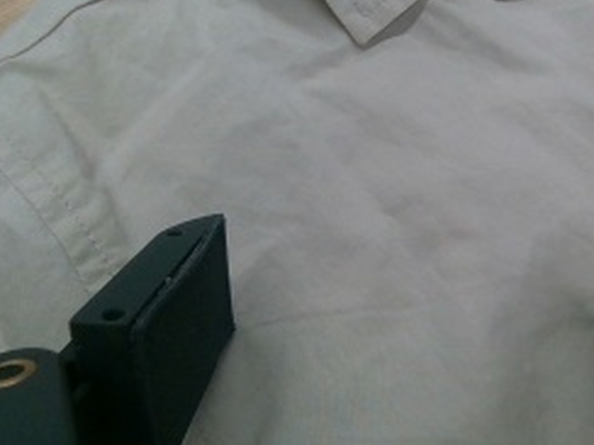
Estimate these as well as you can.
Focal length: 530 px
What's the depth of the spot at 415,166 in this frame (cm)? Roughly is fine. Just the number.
11
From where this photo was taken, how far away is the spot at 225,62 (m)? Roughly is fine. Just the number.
0.14
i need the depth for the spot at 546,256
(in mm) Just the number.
100
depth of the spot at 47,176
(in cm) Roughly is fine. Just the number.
12
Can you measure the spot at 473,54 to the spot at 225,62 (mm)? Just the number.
63
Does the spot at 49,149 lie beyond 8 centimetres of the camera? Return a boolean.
True
